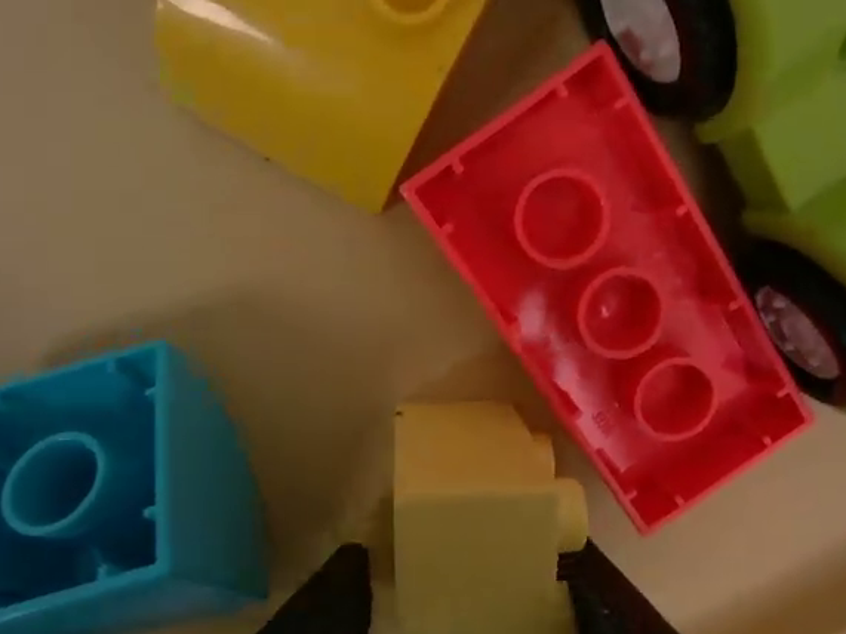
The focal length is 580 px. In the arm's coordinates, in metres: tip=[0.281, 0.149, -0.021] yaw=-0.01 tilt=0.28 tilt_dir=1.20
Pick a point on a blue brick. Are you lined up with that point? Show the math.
Blue brick: at (206, 502)
Going straight down, the gripper lands at: (466, 570)
Gap right in the picture ≈ -0.037 m
Gap up in the picture ≈ 0.018 m
Picture right, in the arm's axes = (cos(yaw), sin(yaw)) = (cos(-0.01), sin(-0.01)) = (1.000, -0.010)
Picture up, in the arm's axes = (-sin(yaw), cos(yaw)) = (0.010, 1.000)
Move = gap right · picture right + gap up · picture up = -0.037 · (1.000, -0.010) + 0.018 · (0.010, 1.000) = (-0.037, 0.018) m
Target = tip + move = (0.281, 0.149) + (-0.037, 0.018) = (0.244, 0.167) m
Distance to move = √((-0.037)² + 0.018²) = 0.041 m
Lined up (within 0.02 m)? 0.041 ≥ 0.02, so no
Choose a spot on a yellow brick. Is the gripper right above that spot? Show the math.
Yellow brick: at (477, 557)
Going straight down, the gripper lands at: (466, 570)
Gap right in the picture ≈ -0.001 m
Gap up in the picture ≈ 0.015 m
Picture right, in the arm's axes = (cos(yaw), sin(yaw)) = (cos(-0.01), sin(-0.01)) = (1.000, -0.010)
Picture up, in the arm's axes = (-sin(yaw), cos(yaw)) = (0.010, 1.000)
Move = gap right · picture right + gap up · picture up = -0.001 · (1.000, -0.010) + 0.015 · (0.010, 1.000) = (-0.001, 0.015) m
Target = tip + move = (0.281, 0.149) + (-0.001, 0.015) = (0.280, 0.164) m
Distance to move = √((-0.001)² + 0.015²) = 0.015 m
Lined up (within 0.02 m)? 0.015 < 0.02, so yes
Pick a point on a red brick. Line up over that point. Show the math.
Red brick: at (688, 402)
Going straight down, the gripper lands at: (466, 570)
Gap right in the picture ≈ 0.034 m
Gap up in the picture ≈ 0.028 m
Picture right, in the arm's axes = (cos(yaw), sin(yaw)) = (cos(-0.01), sin(-0.01)) = (1.000, -0.010)
Picture up, in the arm's axes = (-sin(yaw), cos(yaw)) = (0.010, 1.000)
Move = gap right · picture right + gap up · picture up = 0.034 · (1.000, -0.010) + 0.028 · (0.010, 1.000) = (0.034, 0.028) m
Target = tip + move = (0.281, 0.149) + (0.034, 0.028) = (0.315, 0.177) m
Distance to move = √(0.034² + 0.028²) = 0.044 m
Lined up already (within 0.02 m)? 0.044 ≥ 0.02, so no
